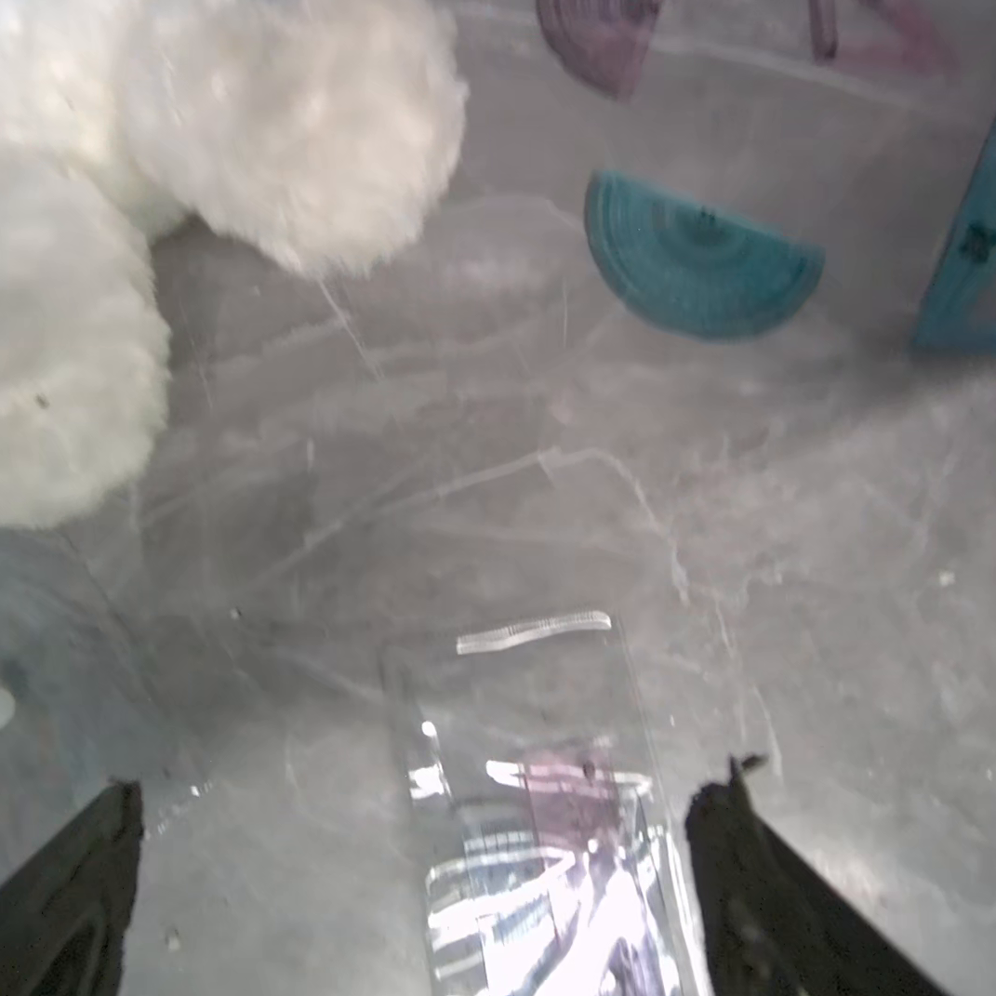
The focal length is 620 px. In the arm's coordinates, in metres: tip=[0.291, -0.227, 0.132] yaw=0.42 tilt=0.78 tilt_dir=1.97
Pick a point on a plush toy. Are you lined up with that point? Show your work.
Plush toy: pixel (31, 58)
Spot straight below the gripper: (422, 740)
Gap right in the picture ~ -0.118 m
Gap up in the picture ~ 0.189 m
Picture right, in the arm's axes = (cos(yaw), sin(yaw)) = (cos(0.42), sin(0.42)) = (0.913, 0.408)
Picture up, in the arm's axes = (-sin(yaw), cos(yaw)) = (-0.408, 0.913)
Move = gap right * picture right + gap up * picture up = -0.118 * (0.913, 0.408) + 0.189 * (-0.408, 0.913) = (-0.185, 0.124) m
Target = tip + move = (0.291, -0.227) + (-0.185, 0.124) = (0.106, -0.103) m
Distance to move = sqrt((-0.185)**2 + 0.124**2) = 0.223 m
Lined up (within 0.02 m)? 0.223 >= 0.02, so no
